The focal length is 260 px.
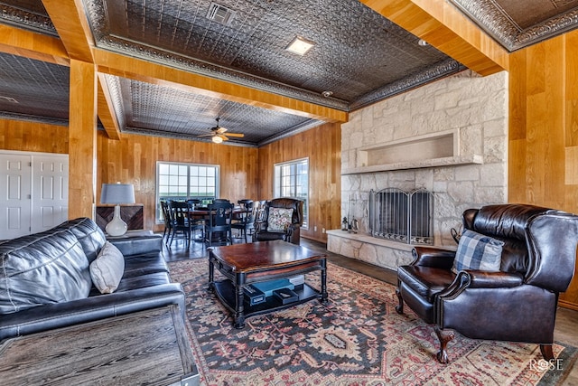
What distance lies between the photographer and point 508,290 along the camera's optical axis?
6.02 ft

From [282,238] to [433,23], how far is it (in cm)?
338

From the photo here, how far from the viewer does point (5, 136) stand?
5656 mm

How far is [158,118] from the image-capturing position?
6.00m

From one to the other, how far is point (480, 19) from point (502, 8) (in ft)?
0.60

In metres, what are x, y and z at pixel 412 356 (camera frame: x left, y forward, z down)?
(-0.88, 1.86, 1.17)

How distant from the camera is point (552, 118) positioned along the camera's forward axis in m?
2.72

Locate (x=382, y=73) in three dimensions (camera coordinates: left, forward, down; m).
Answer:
(-1.38, 3.85, -1.76)

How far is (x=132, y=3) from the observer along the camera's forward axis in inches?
95.1

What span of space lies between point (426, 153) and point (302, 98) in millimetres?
2170

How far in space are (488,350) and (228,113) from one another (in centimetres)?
548

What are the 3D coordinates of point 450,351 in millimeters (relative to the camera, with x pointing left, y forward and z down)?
(-1197, 1938, 1174)

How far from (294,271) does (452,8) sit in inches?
108

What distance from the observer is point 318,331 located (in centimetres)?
218

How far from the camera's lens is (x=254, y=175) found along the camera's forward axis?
345 inches

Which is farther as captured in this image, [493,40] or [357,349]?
[493,40]

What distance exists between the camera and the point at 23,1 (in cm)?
236

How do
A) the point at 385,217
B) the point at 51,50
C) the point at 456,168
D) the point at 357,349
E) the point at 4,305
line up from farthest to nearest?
the point at 385,217
the point at 456,168
the point at 51,50
the point at 357,349
the point at 4,305

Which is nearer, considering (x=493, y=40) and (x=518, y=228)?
(x=518, y=228)

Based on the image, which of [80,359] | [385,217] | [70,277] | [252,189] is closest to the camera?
[80,359]

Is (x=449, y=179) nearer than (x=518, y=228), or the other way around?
(x=518, y=228)

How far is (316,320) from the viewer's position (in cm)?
236

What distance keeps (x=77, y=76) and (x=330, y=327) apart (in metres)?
3.68
